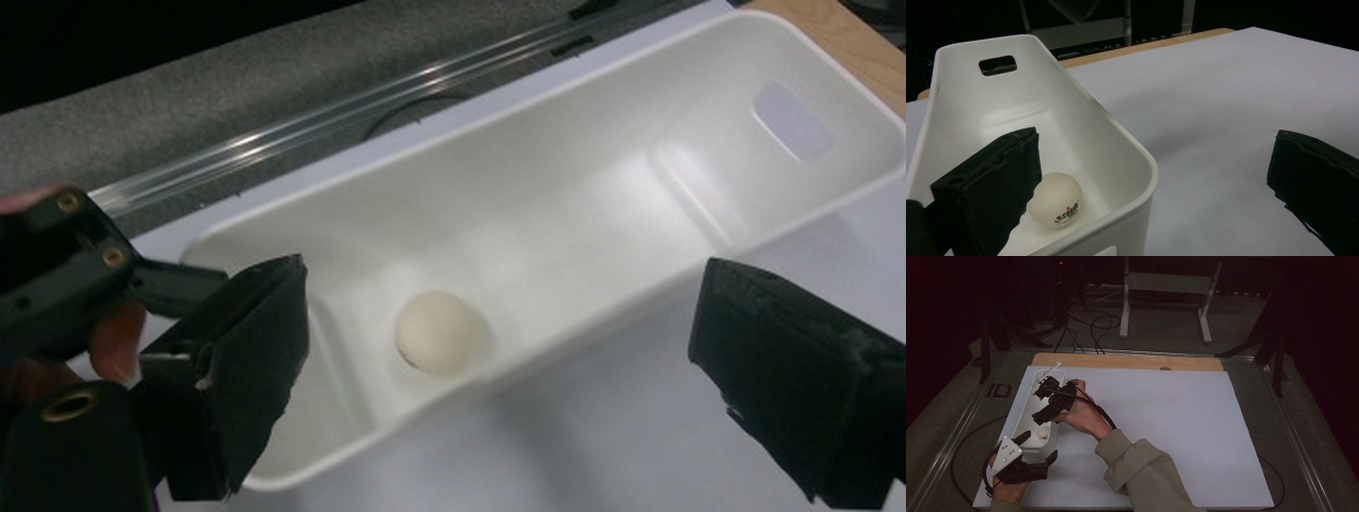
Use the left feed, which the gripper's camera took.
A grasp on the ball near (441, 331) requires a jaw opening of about 0.05m.
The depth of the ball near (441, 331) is 0.25m.
